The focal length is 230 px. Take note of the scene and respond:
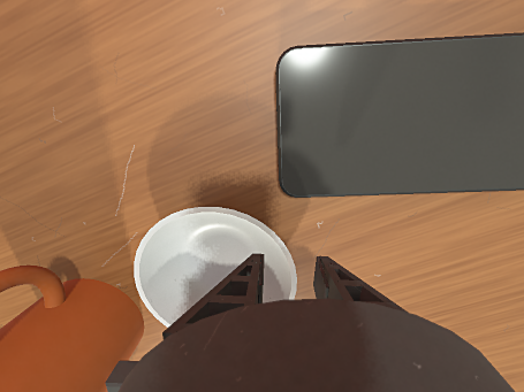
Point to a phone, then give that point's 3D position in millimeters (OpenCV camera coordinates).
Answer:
(422, 115), at (81, -41, 117)

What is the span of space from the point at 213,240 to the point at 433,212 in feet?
0.449

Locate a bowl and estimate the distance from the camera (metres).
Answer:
(205, 259), 0.154 metres

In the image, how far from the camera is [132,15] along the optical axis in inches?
4.66

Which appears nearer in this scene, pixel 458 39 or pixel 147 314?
pixel 458 39

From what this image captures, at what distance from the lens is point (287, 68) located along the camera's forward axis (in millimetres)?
114

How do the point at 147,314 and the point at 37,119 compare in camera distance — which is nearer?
the point at 37,119

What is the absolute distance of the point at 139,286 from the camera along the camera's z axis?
5.35 inches

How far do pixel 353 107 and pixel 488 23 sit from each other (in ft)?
0.242

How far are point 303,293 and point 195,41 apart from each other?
0.166 m

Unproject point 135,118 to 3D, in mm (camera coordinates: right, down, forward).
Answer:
(-70, -43, 133)

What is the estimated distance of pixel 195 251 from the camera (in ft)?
0.500

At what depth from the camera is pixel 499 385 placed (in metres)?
0.031

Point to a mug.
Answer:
(52,346)

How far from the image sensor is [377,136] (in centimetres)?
12.1

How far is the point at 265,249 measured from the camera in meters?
0.146

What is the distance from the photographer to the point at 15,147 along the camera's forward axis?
5.59 inches

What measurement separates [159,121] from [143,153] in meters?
0.022

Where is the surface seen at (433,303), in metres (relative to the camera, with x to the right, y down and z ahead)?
(0.120, 0.075, 0.160)

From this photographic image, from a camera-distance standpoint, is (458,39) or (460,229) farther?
(460,229)
